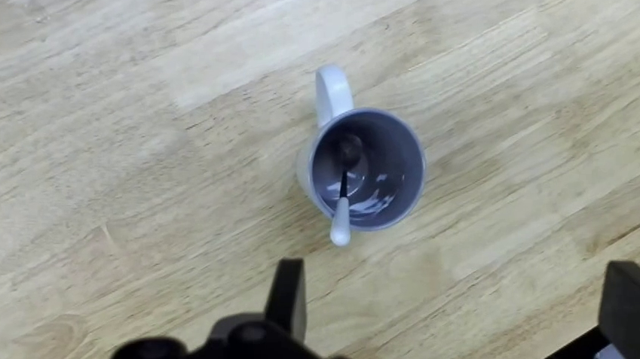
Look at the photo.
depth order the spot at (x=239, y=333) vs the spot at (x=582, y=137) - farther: The spot at (x=582, y=137).
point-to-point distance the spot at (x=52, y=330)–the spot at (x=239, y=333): 42 cm.
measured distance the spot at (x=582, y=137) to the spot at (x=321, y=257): 29 cm.
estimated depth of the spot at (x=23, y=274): 46 cm.
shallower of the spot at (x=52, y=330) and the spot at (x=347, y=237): The spot at (x=347, y=237).
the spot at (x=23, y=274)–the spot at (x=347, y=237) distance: 29 cm.
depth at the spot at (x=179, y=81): 48 cm.
